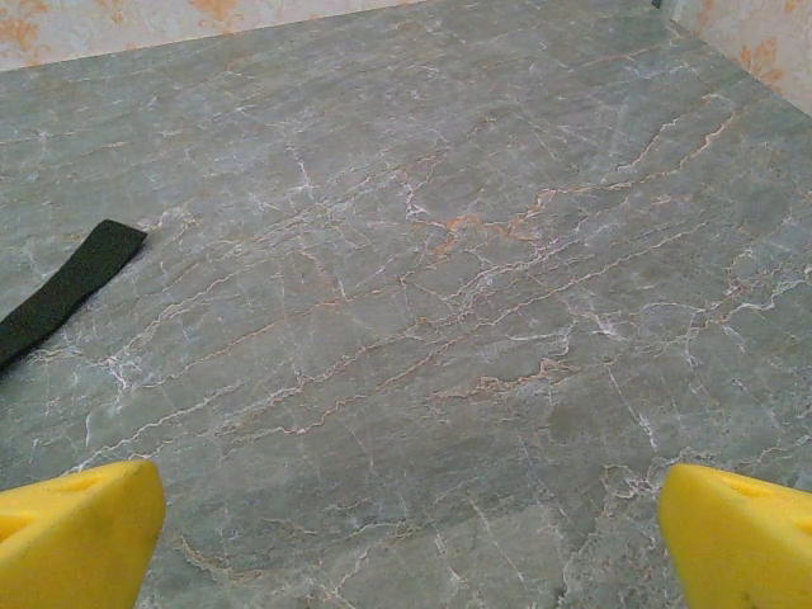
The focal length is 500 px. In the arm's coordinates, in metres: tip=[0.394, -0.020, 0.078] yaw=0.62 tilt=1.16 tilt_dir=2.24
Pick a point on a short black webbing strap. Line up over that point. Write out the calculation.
Short black webbing strap: pixel (108, 248)
Where the gripper would land: (433, 564)
Offset right in the image ≈ -0.148 m
Offset up in the image ≈ 0.134 m
Image right, in the arm's axes = (cos(yaw), sin(yaw)) = (cos(0.62), sin(0.62)) = (0.814, 0.581)
Image up, in the arm's axes = (-sin(yaw), cos(yaw)) = (-0.581, 0.814)
Move = offset right × image right + offset up × image up = -0.148 × (0.814, 0.581) + 0.134 × (-0.581, 0.814) = (-0.198, 0.023) m
New position = tip + move = (0.394, -0.020) + (-0.198, 0.023) = (0.196, 0.003) m
Length of the move = √((-0.198)² + 0.023²) = 0.199 m
Lined up before moving (within 0.02 m)? 0.199 ≥ 0.02, so no
